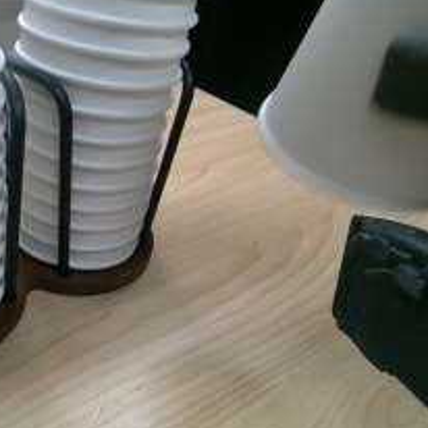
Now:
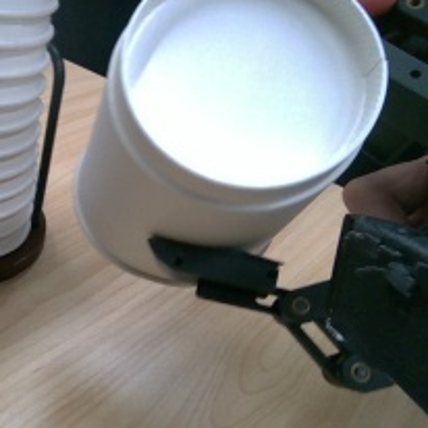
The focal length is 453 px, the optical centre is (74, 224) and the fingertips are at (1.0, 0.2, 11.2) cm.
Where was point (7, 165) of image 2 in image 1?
[126, 177]
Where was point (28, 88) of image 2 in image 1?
[156, 102]
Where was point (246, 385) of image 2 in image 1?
out of view
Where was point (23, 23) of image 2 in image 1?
[162, 36]
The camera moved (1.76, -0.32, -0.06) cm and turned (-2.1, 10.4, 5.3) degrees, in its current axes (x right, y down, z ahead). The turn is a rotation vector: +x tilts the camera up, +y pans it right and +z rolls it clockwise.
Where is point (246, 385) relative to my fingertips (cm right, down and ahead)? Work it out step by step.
In image 1: out of view, so can't triangulate
Depth by eye ≈ 24.1 cm
Right of the camera = (x - centre x) · depth / focal length = (246 - 74) · 24.1 / 453 = 9.2 cm
Down from the camera = (y - centre y) · depth / focal length = (385 - 224) · 24.1 / 453 = 8.6 cm
Offset = (right, down, depth) - fingertips = (9.2, 8.6, 24.1) - (1.0, 0.2, 11.2) = (8.2, 8.4, 12.9) cm
Between the fingers? no
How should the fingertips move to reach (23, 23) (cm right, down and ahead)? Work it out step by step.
In image 1: (162, 36)
Lens distortion: small
With the camera's turn undone = (162, 36) rotated by (2.1, -10.4, -5.3) degrees = (61, 16)
Parallax in x = 61 - 23 = 38 px
Pixels from centre = 61 - 74 = -13 px
Depth = (focal length · move right - pixels from centre · move ahead) / parallax = (453 · 1.76 - (-13) · (-0.06)) / 38 = (797.28 - 0.78) / 38 = 796.5 / 38 = 21.0 cm
Right of the camera = (x - centre x) · depth / focal length = (23 - 74) · 21.0 / 453 = -2.4 cm
Down from the camera = (y - centre y) · depth / focal length = (23 - 224) · 21.0 / 453 = -9.3 cm
Offset = (right, down, depth) - fingertips = (-2.4, -9.3, 21.0) - (1.0, 0.2, 11.2) = (-3.4, -9.5, 9.8) cm
Between the fingers? no
